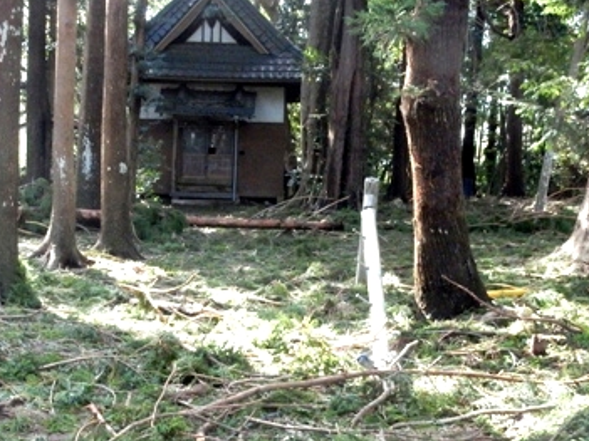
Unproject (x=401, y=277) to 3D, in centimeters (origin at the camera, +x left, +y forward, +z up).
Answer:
(-157, 1508, -84)

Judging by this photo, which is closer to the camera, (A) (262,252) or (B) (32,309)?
(B) (32,309)

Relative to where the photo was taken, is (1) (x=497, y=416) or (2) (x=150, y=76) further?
(2) (x=150, y=76)

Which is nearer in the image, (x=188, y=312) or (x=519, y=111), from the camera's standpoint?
(x=188, y=312)

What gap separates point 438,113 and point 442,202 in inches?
37.2

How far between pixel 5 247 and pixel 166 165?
64.1 ft

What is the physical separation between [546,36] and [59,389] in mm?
14552

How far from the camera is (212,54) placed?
3175cm

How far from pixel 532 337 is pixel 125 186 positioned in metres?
9.43

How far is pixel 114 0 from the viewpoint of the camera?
1611 centimetres

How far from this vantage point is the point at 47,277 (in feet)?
45.2

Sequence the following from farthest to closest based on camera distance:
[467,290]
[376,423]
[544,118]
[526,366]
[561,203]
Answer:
1. [561,203]
2. [544,118]
3. [467,290]
4. [526,366]
5. [376,423]

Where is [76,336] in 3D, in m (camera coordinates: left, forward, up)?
(2.17, 10.01, -1.15)

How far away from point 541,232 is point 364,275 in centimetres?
906

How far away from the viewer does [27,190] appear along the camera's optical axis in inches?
873

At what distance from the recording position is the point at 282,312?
1169 cm

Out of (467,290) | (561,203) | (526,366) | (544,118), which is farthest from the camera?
(561,203)

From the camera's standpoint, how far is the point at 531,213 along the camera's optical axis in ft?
72.2

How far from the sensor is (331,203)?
2376 centimetres

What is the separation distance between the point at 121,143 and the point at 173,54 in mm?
15563

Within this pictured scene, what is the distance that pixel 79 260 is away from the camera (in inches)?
601

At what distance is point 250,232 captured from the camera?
22.1 metres

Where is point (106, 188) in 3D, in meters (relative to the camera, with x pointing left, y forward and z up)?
(3.17, 17.13, 0.54)
